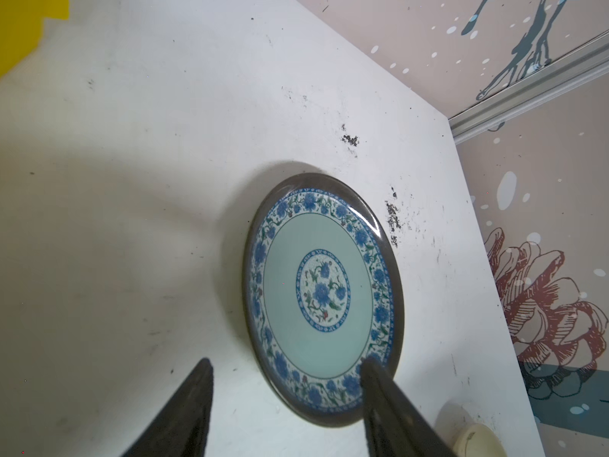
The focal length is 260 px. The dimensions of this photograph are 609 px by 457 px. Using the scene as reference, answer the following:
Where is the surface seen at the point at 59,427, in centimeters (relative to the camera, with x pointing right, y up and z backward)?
(-8.9, -6.7, -8.8)

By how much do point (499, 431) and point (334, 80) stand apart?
0.425 meters

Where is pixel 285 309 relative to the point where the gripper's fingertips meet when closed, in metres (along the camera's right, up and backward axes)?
(-0.005, 0.002, -0.065)

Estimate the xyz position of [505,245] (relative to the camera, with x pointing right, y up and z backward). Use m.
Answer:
(0.367, -0.029, -0.502)

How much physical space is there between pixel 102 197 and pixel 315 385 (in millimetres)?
151

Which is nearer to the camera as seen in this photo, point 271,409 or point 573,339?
point 271,409

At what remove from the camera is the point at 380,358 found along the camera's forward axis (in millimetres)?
198

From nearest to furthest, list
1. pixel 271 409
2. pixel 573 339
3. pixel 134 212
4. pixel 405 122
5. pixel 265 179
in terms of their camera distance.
pixel 134 212 → pixel 271 409 → pixel 265 179 → pixel 405 122 → pixel 573 339

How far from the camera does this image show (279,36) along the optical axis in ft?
0.761

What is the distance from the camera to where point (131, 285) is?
0.367 ft

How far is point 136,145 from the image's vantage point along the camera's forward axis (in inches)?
5.01

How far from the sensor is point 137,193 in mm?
122

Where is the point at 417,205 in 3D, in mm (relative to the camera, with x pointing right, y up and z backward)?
(141, 28, -334)

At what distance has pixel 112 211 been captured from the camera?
11.4 centimetres

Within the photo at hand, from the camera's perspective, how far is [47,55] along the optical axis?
11.0cm

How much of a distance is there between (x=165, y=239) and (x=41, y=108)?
7.4 cm

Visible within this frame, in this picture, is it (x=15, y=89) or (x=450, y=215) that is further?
(x=450, y=215)

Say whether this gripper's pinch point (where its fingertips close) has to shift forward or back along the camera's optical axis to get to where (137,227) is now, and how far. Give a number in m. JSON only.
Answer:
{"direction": "forward", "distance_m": 0.023}

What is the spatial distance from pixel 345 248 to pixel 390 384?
0.135 metres

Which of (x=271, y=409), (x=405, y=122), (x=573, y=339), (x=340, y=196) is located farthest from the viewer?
(x=573, y=339)

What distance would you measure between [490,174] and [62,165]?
63.1 cm

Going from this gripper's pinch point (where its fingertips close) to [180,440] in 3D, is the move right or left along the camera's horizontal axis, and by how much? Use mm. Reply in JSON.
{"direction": "left", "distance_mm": 25}

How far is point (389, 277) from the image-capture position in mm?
227

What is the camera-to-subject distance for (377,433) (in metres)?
0.082

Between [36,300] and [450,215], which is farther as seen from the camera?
[450,215]

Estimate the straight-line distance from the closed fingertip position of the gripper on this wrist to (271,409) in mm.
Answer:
67

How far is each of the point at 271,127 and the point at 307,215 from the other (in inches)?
2.75
